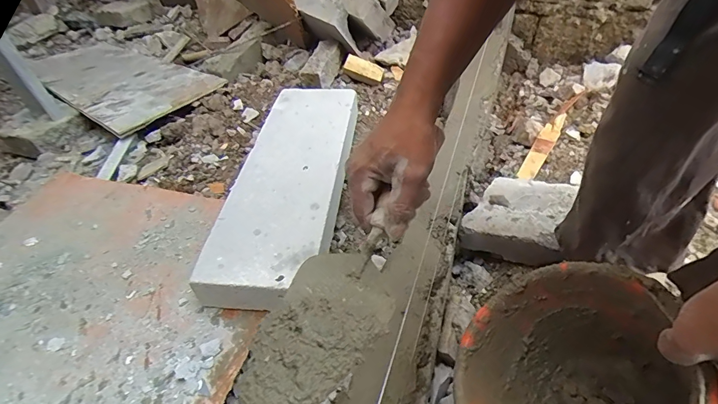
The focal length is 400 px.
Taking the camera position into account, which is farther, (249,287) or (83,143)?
(83,143)

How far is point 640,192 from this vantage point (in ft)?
1.624

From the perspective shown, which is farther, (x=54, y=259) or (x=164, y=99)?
(x=164, y=99)

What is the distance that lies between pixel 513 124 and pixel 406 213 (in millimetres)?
981

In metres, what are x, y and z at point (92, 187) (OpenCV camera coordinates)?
(-0.592, -0.032, 0.888)

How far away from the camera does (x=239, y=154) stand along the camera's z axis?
1018mm

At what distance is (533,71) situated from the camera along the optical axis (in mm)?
1303

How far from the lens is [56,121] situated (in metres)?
1.127

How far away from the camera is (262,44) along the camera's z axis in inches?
54.77

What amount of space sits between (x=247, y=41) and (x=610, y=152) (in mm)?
1225

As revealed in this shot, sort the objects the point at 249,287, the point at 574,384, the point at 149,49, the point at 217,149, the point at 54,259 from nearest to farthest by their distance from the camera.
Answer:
the point at 574,384 < the point at 249,287 < the point at 54,259 < the point at 217,149 < the point at 149,49

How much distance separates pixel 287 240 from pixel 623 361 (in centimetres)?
49.1

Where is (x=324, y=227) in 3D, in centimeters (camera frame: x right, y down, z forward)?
(-6.0, 4.3, 68.3)

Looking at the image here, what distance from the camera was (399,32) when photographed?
4.636 ft

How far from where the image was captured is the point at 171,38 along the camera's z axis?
5.017 ft

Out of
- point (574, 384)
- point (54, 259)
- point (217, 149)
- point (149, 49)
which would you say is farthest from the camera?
point (149, 49)

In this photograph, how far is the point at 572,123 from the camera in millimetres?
1119

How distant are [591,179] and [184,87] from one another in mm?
1129

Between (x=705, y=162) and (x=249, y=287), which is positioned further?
(x=249, y=287)

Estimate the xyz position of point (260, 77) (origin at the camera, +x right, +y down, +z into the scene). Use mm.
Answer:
(-313, -397, 1274)

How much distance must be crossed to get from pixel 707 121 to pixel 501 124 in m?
0.818

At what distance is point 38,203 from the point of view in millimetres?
862

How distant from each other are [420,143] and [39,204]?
90.1cm
